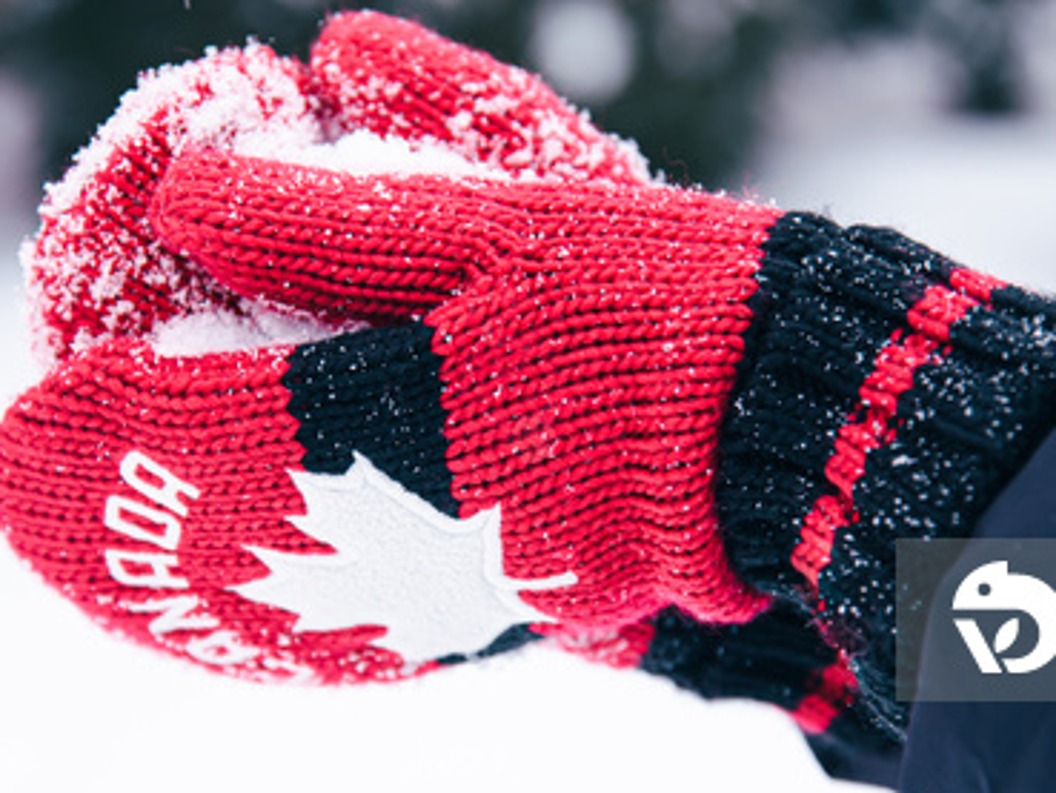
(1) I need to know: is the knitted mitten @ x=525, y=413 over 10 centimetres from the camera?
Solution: yes
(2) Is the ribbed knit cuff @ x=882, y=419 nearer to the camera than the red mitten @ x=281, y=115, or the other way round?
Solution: The ribbed knit cuff, it seems.
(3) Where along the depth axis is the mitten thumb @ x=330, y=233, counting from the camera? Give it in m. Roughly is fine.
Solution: It's about 0.35 metres away.
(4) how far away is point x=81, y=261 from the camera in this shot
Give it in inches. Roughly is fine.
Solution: 15 inches, roughly.
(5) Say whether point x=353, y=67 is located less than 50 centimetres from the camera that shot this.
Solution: yes
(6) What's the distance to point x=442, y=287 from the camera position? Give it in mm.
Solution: That's 354 millimetres.
